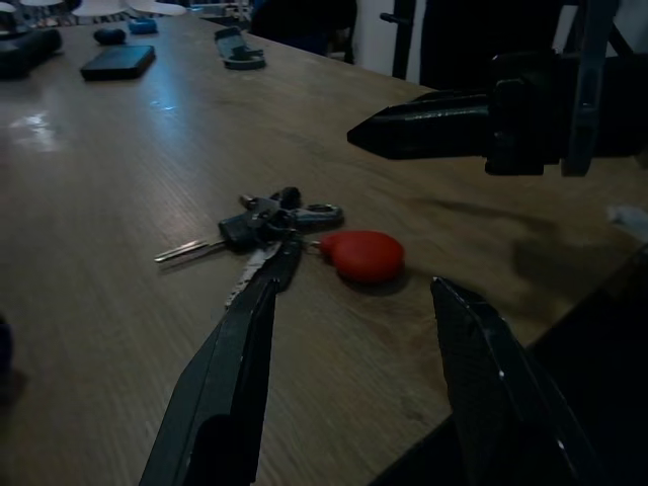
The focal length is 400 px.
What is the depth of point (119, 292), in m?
0.22
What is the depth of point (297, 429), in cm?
16.1
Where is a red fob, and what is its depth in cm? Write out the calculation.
Pixel: (368, 257)
Endpoints: (329, 257), (403, 257)
Span in the image = 403 - 329 = 74 px
True span ~ 4.3 cm
Depth = focal length * true span / span in the image = 400 * 4.3 / 74 = 23.2 cm
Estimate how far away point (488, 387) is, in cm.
7.4
